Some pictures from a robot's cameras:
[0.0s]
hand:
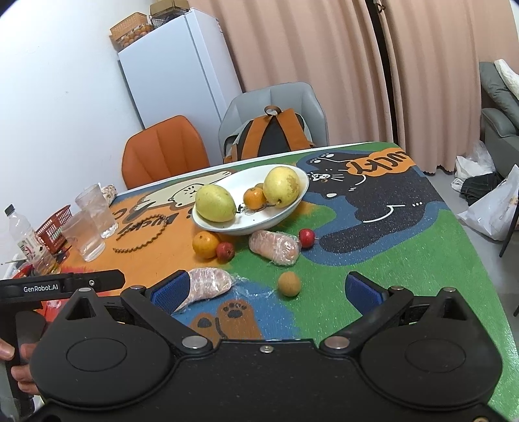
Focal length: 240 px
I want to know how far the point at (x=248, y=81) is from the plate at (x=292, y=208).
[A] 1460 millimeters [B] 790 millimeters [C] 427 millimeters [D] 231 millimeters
[A] 1460 millimeters

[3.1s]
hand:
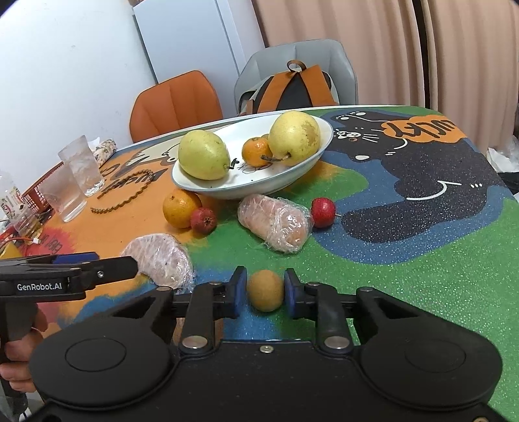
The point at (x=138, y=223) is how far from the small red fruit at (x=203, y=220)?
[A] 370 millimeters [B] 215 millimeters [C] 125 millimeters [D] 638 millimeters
[C] 125 millimeters

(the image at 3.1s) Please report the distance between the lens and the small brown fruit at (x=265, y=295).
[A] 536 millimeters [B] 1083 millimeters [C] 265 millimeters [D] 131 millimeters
[D] 131 millimeters

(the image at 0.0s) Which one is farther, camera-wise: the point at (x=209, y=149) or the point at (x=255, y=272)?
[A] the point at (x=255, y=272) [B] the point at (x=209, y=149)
[B] the point at (x=209, y=149)

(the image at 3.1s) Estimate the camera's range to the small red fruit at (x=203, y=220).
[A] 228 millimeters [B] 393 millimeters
[A] 228 millimeters

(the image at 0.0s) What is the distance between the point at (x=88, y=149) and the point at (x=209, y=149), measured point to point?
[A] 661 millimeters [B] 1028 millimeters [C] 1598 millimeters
[A] 661 millimeters

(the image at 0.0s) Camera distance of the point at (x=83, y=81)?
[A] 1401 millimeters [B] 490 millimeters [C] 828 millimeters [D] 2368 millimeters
[C] 828 millimeters

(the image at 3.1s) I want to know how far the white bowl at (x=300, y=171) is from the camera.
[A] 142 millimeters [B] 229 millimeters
[B] 229 millimeters

